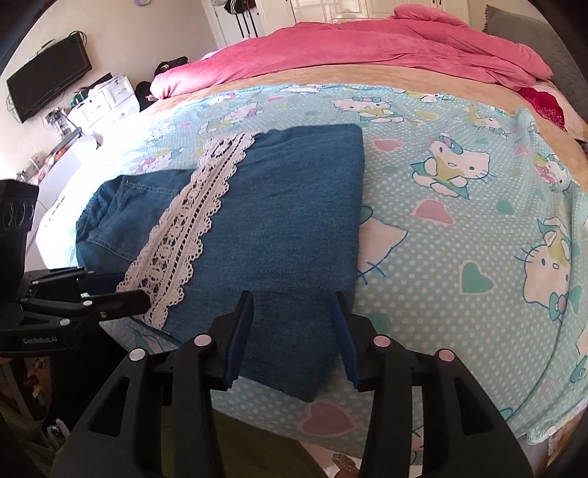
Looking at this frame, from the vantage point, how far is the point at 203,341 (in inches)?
2.94

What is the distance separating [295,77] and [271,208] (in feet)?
1.74

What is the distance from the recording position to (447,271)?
0.12 meters

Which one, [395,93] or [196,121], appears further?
[196,121]

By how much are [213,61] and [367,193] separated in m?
0.89

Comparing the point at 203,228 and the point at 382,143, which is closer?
the point at 203,228

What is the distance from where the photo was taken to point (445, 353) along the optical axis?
0.206ft

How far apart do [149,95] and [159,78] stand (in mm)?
1018

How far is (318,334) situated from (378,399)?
0.07m

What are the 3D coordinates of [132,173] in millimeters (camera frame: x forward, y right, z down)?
(347, -313, -134)

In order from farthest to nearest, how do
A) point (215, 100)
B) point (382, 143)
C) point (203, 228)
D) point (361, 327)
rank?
point (215, 100) → point (382, 143) → point (203, 228) → point (361, 327)

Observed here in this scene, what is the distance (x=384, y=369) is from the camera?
61mm

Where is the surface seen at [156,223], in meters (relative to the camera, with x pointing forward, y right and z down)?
(0.210, -0.144, -0.020)

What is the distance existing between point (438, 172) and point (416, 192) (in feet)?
0.15

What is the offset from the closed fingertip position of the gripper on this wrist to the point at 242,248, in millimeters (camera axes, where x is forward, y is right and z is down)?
(25, -35, -32)

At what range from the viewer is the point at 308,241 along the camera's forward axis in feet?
0.48

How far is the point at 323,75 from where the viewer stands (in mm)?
455

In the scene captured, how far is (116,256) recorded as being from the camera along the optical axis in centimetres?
18.5

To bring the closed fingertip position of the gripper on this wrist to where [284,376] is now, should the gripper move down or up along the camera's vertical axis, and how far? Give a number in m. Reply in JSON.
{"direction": "down", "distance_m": 0.036}

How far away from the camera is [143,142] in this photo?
442 mm

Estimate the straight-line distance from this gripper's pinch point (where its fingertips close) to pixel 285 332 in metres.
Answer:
0.02

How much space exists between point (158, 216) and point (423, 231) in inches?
9.98

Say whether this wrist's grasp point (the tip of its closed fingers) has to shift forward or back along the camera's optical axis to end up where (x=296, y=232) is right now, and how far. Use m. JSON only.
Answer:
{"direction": "forward", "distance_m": 0.023}

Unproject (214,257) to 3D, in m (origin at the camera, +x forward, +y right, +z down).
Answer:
(0.155, -0.055, 0.011)

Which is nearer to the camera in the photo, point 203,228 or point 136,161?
point 203,228

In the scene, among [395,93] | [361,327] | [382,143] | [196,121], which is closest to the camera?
[361,327]

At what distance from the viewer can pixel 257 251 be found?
0.15 metres
